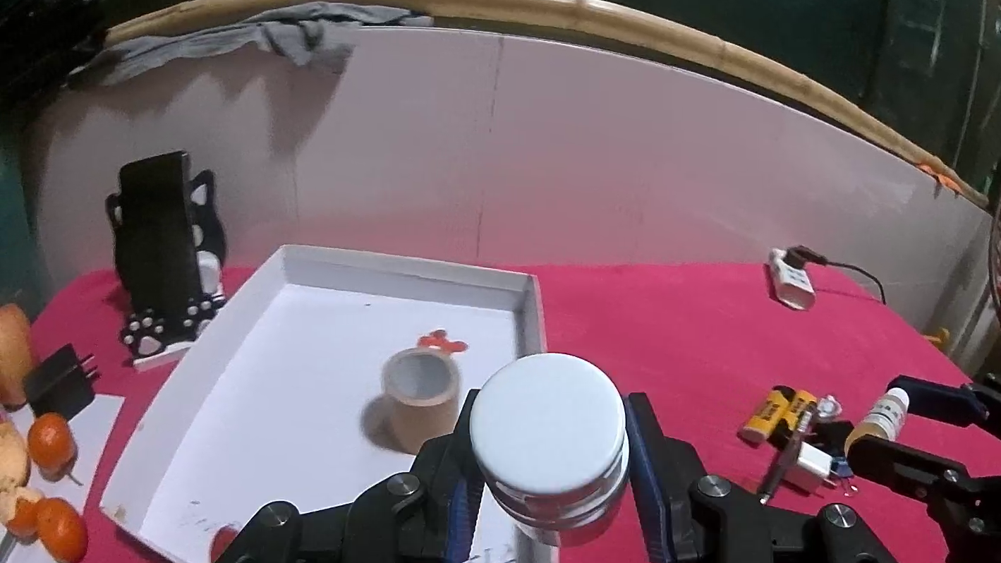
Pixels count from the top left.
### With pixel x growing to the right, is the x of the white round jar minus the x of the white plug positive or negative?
Negative.

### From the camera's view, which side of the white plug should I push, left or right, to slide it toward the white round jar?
Right.

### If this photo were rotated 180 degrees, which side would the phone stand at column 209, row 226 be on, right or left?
Right.

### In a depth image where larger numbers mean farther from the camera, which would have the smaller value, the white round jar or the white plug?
The white round jar.

